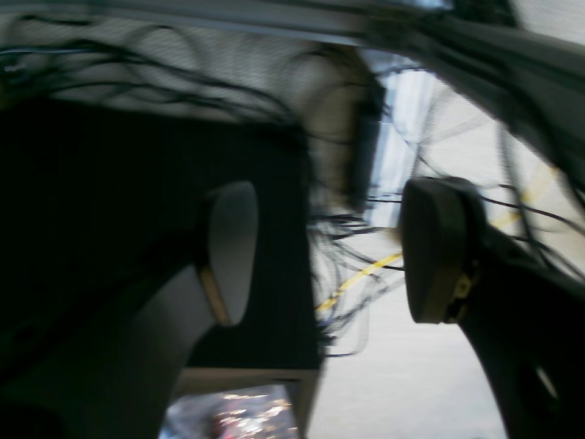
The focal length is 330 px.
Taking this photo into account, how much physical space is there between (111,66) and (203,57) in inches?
5.62

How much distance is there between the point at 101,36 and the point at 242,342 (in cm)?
51.1

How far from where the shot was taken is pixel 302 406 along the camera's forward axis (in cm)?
27.7

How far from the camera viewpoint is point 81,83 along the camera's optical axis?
56.5 centimetres

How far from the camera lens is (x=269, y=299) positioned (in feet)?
1.009

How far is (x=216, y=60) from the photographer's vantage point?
53.3 cm

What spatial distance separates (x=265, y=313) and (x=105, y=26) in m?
0.497

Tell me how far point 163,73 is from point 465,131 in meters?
0.515

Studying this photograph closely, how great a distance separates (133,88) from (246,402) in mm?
508

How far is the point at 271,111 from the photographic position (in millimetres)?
562

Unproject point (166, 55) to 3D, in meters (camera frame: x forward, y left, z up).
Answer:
(0.536, 0.190, 0.251)

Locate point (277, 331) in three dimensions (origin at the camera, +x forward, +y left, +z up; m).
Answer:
(0.284, 0.012, -0.095)

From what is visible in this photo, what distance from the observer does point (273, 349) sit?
0.272 meters

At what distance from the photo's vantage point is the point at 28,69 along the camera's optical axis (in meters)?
0.555

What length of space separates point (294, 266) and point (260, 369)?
0.111 m

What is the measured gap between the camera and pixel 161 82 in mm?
553

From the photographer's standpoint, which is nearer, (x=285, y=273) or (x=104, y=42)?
(x=285, y=273)

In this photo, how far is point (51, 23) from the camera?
52.9 centimetres

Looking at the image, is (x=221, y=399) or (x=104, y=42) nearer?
(x=221, y=399)

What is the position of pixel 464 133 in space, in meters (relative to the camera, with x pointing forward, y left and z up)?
(0.566, -0.311, 0.157)

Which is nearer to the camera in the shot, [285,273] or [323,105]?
[285,273]
